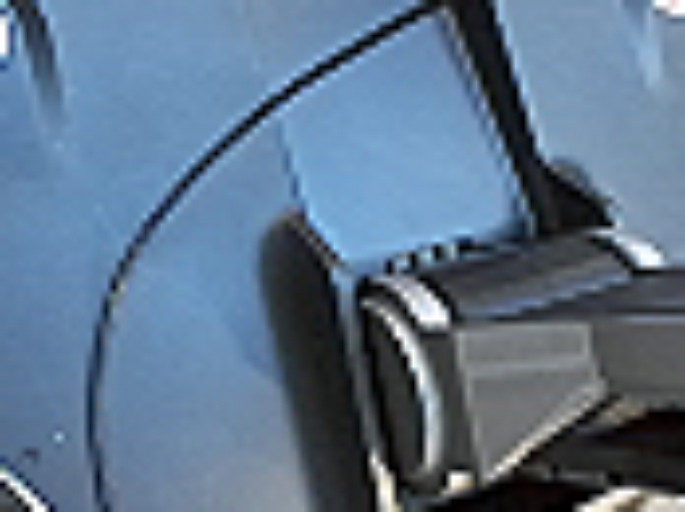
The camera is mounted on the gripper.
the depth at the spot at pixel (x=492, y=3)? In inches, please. About 20.7in.
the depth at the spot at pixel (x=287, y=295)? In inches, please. About 17.0in.
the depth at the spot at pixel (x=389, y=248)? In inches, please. About 19.5in.
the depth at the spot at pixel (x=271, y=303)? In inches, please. About 16.9in.
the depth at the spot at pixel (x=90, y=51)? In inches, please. About 16.4in.
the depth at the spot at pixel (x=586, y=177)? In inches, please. About 20.9in.
